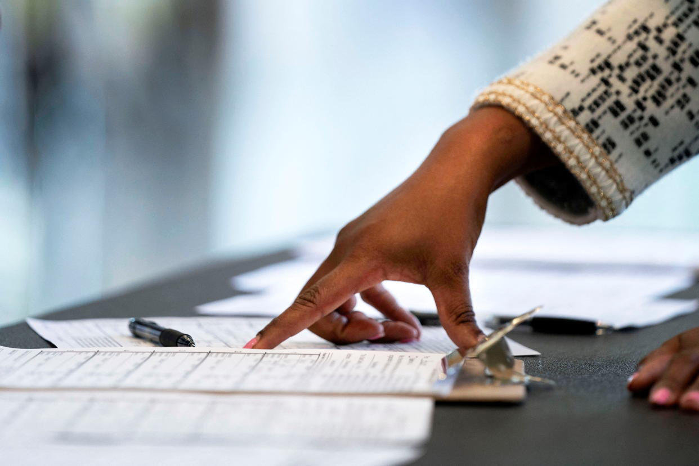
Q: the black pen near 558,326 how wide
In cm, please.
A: About 1 cm.
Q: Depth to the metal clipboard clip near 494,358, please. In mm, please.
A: About 528 mm.
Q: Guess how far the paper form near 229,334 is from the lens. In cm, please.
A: About 66 cm.
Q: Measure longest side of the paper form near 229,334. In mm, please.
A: About 286 mm.
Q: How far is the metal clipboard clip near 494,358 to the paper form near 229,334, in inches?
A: About 7 in.
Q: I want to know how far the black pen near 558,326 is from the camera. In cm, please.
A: About 69 cm.
